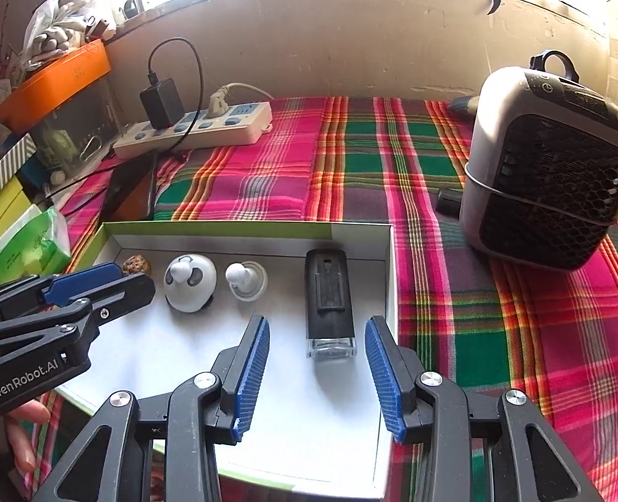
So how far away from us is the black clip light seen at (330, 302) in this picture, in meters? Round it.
Approximately 0.16 meters.
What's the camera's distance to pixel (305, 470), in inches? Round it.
5 inches or so.
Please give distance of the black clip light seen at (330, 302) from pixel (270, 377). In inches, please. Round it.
Roughly 2 inches.
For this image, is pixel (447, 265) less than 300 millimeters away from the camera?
Yep.
